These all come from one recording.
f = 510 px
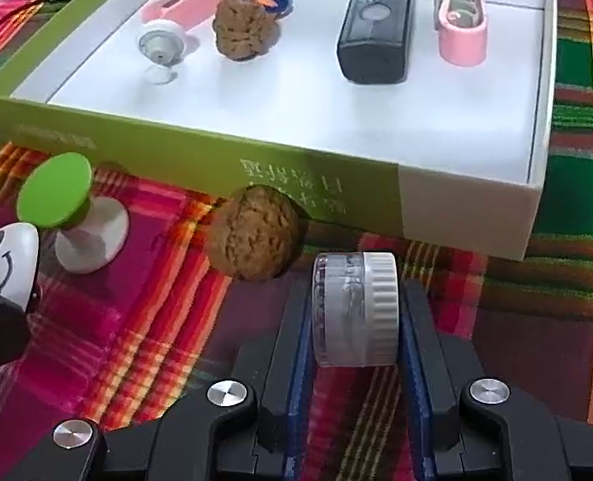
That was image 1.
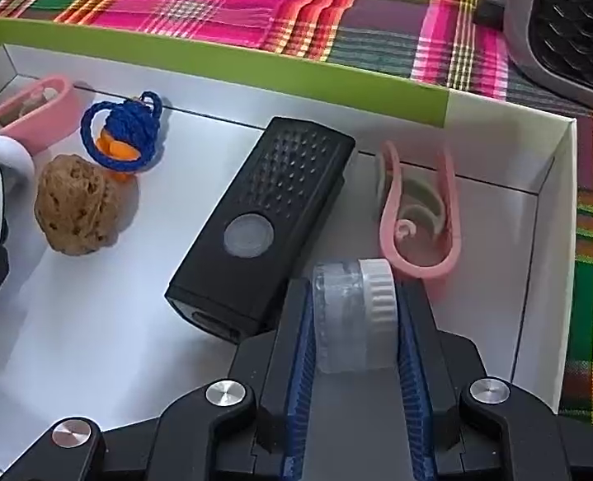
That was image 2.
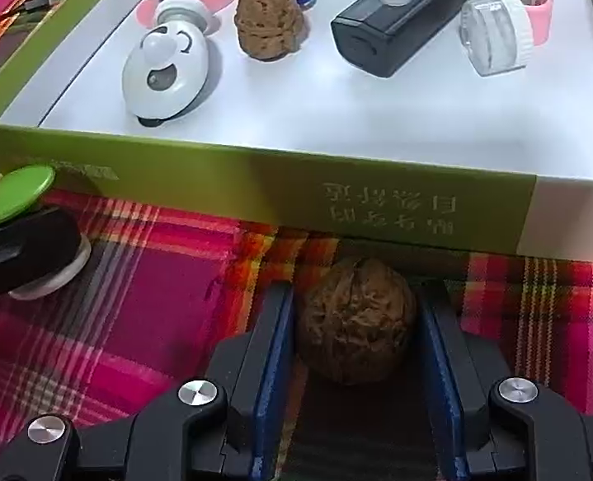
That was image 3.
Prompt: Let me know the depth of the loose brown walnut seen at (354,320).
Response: 10.8 cm

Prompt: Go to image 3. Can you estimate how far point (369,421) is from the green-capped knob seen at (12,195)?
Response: 11.8 cm

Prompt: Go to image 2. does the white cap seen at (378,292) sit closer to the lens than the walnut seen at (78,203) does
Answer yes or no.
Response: Yes

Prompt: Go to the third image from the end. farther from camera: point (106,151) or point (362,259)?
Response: Point (106,151)

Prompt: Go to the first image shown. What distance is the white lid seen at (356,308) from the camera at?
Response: 10.7 cm

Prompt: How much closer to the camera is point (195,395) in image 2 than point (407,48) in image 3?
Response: 8.5 cm

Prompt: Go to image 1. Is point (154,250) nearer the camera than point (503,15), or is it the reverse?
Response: Point (154,250)

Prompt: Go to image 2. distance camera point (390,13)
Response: 21.4 cm

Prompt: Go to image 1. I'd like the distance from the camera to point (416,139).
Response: 17.8 cm

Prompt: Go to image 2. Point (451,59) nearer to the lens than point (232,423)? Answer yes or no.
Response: No

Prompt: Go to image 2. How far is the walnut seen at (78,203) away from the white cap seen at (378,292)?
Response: 9.0 cm

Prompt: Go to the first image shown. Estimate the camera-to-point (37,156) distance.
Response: 22.1 cm

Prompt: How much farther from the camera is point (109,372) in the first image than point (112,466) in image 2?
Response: 8.0 cm

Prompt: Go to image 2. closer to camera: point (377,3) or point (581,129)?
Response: Point (581,129)

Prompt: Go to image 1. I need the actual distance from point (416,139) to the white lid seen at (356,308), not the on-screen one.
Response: 9.3 cm

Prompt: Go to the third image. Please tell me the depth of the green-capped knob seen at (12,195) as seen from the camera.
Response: 13.6 cm

